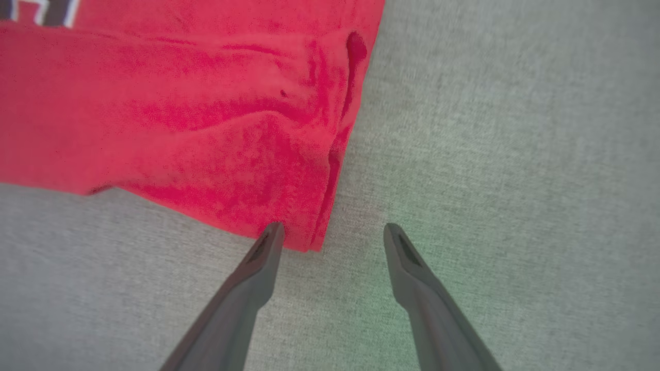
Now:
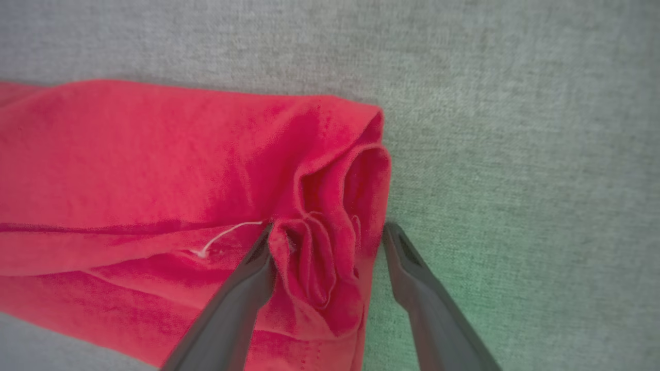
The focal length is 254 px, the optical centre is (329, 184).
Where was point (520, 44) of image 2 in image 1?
[465, 87]
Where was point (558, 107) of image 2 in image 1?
[489, 136]
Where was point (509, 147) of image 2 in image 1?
[454, 161]
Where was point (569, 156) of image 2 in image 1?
[495, 172]
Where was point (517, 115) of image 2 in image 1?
[460, 138]
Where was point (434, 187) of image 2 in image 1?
[397, 187]
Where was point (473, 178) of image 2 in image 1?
[427, 183]
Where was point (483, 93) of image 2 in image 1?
[438, 119]
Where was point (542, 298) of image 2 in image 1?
[474, 283]
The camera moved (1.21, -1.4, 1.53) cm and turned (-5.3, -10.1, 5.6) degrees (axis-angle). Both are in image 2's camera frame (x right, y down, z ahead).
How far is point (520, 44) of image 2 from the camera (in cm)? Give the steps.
In image 1: (465, 87)
Lens distortion: too large to triangulate
Depth by eye ≈ 8.2 cm
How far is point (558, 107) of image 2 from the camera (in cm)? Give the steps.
In image 1: (489, 136)
Lens distortion: too large to triangulate
Depth by eye ≈ 8.2 cm
